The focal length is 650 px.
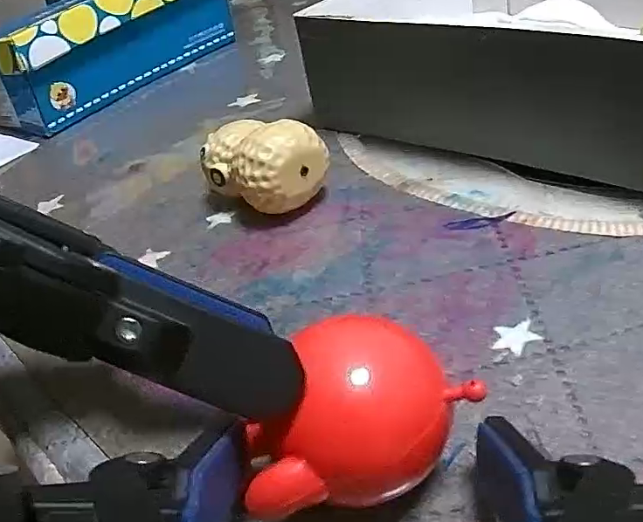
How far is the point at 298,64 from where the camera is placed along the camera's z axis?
499mm

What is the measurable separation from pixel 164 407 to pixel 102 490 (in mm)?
138

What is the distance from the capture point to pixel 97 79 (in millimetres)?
515

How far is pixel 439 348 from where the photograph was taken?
21.2cm

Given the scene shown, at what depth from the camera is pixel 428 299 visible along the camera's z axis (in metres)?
0.23

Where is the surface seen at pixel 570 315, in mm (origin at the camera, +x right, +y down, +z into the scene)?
(85, 19, 210)

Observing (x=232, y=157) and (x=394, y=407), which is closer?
(x=394, y=407)

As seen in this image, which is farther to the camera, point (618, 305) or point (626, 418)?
point (618, 305)

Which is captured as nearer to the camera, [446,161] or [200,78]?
[446,161]

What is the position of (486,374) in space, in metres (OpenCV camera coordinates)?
(0.052, 0.036, 0.198)

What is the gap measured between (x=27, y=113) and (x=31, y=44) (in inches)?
2.60

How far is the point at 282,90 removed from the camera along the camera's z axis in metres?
0.46

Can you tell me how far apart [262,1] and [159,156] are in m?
0.43

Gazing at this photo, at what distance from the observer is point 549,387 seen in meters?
0.19

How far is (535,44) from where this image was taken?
0.25 m

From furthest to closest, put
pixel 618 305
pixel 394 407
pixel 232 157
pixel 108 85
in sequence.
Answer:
pixel 108 85
pixel 232 157
pixel 618 305
pixel 394 407

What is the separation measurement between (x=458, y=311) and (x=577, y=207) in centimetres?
8.3

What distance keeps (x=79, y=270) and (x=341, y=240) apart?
0.17m

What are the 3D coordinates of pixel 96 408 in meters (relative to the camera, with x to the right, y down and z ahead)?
(-0.083, 0.053, 0.224)

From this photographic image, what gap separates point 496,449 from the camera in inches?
4.53

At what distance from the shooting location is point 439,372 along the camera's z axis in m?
0.14

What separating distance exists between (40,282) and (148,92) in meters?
0.47

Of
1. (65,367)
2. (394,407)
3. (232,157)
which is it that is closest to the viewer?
(394,407)
